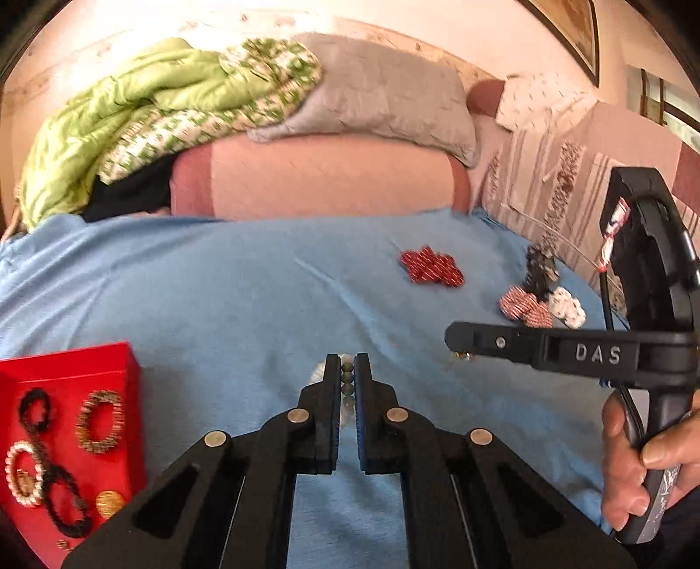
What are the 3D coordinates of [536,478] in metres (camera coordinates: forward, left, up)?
(0.044, -0.049, -0.048)

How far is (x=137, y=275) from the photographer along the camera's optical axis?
11.90 inches

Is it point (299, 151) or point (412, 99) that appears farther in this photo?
point (412, 99)

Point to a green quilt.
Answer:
(131,118)

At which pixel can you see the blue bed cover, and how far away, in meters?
(218,297), 0.300 meters

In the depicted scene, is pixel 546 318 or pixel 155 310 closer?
pixel 155 310

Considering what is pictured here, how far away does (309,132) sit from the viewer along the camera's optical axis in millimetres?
521

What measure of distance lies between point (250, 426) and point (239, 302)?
0.159 metres

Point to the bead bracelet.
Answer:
(348, 381)

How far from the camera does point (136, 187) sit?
1.417 feet

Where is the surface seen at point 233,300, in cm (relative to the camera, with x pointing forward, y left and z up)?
(30.0, 13.5, -0.9)

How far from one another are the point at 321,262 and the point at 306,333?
0.150 meters

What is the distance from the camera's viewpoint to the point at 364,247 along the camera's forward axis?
1.510ft

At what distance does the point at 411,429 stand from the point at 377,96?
711 mm

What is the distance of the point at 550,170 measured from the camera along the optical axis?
501 millimetres

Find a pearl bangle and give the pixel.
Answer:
(22, 478)

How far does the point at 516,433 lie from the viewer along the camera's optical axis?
19.2 centimetres

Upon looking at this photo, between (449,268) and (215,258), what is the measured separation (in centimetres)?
35.3

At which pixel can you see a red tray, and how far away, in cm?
(127,364), 16.2 cm

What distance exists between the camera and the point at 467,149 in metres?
0.689

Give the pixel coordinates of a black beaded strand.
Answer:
[53, 476]

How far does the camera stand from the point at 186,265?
0.341 metres

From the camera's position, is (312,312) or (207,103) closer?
(312,312)
